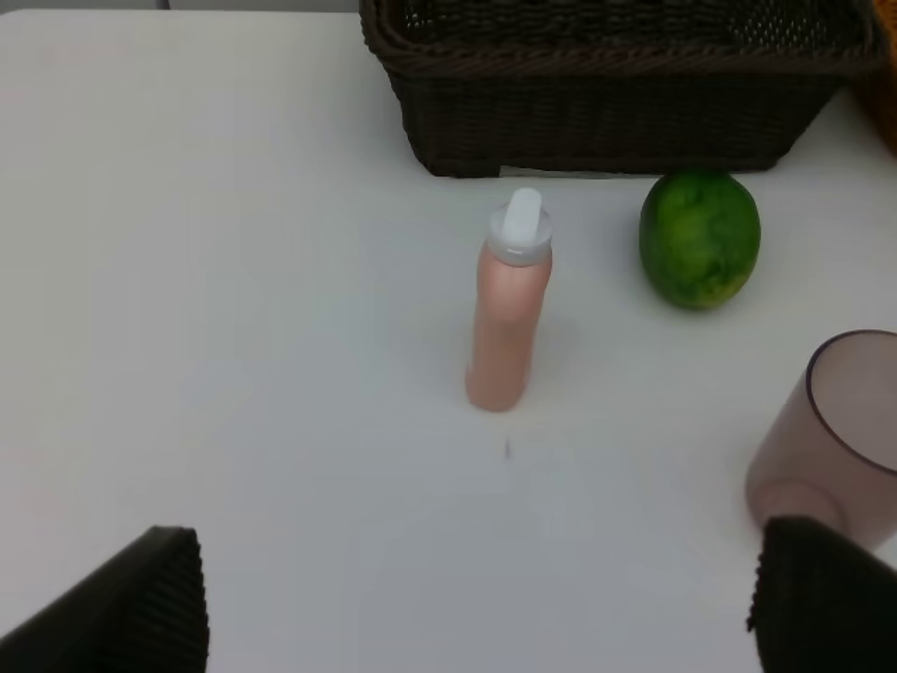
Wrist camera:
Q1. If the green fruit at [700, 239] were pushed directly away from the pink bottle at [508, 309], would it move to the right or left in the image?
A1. right

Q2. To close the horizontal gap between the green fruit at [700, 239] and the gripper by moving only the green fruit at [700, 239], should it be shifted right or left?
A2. left

